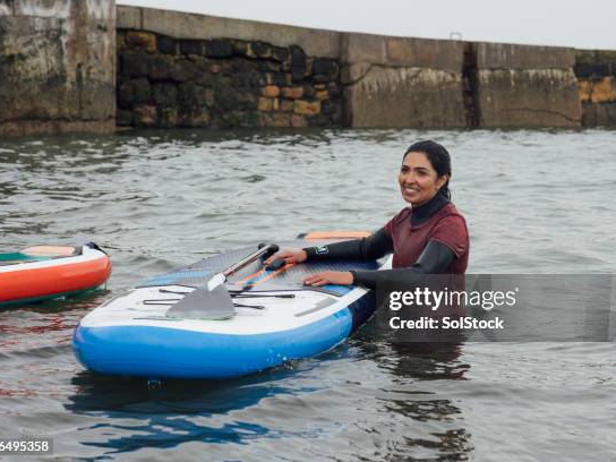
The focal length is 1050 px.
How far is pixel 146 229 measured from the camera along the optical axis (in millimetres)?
8413

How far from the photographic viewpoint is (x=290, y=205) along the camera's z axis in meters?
9.89

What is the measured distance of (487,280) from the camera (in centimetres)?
582

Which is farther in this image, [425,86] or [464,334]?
[425,86]

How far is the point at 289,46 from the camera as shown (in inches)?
678

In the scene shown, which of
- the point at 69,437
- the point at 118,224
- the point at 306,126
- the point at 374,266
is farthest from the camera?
the point at 306,126

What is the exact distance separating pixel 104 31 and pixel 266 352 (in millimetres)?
10954

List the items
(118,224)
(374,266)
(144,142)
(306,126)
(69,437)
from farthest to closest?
1. (306,126)
2. (144,142)
3. (118,224)
4. (374,266)
5. (69,437)

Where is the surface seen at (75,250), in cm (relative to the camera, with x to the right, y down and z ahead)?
(-136, 12, 615)

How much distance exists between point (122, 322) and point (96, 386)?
0.32 meters

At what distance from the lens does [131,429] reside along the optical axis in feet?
12.5

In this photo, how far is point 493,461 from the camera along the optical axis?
359 cm

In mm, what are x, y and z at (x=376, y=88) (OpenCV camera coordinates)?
(1196, -2480, 18306)

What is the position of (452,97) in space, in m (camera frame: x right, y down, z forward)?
(2.65, -2.45, 19.28)

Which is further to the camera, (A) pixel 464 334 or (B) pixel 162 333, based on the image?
(A) pixel 464 334

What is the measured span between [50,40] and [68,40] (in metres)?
0.29

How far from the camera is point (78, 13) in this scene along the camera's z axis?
46.2 ft

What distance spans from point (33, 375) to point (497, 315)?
8.29 feet

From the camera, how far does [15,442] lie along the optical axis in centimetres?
370

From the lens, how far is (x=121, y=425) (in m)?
3.86

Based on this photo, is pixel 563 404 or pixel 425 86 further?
pixel 425 86

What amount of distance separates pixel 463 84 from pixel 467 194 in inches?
355

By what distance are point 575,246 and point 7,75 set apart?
843cm
